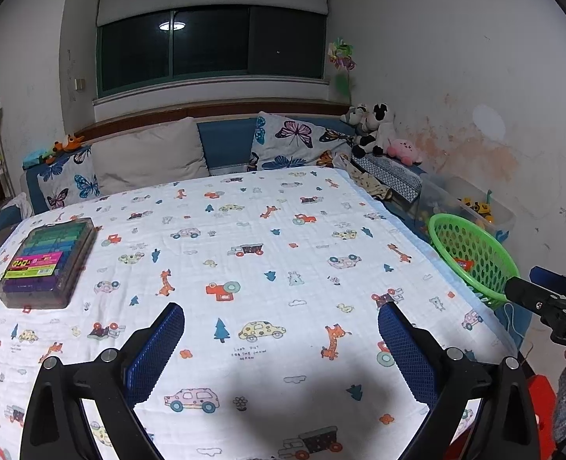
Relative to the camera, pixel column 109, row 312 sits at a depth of 10 inches.
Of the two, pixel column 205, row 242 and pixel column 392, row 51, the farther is pixel column 392, row 51.
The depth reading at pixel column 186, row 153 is 43 inches.
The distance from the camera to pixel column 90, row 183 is 37 inches.
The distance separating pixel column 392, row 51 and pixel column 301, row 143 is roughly 37 inches.
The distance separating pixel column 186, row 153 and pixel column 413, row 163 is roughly 49 inches.
